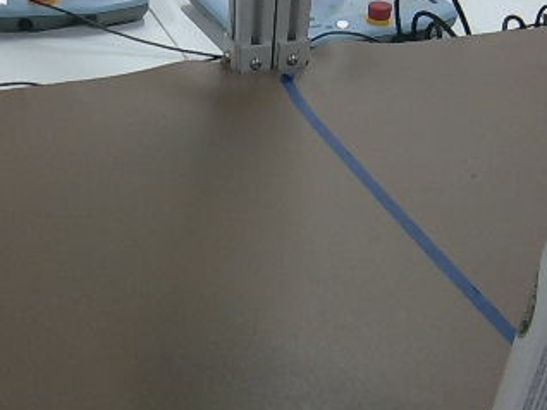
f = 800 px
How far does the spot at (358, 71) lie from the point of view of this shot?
Roughly 670 millimeters from the viewpoint.

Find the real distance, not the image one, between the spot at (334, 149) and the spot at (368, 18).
Straight line: 437 millimeters.

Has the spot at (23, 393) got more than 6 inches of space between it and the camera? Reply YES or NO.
YES

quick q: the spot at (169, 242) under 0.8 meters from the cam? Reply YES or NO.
YES

